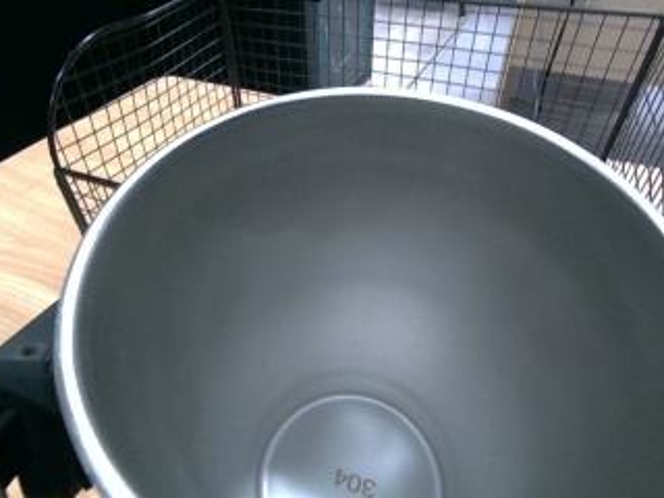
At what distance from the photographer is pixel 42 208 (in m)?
0.41

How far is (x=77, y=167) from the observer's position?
46.3 cm

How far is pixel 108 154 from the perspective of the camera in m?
0.48

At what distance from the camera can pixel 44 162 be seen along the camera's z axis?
467 millimetres

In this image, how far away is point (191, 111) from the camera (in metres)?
0.55

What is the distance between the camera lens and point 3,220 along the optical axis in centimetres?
39.7

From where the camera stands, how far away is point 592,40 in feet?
4.42

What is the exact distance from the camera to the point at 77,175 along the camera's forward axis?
266mm
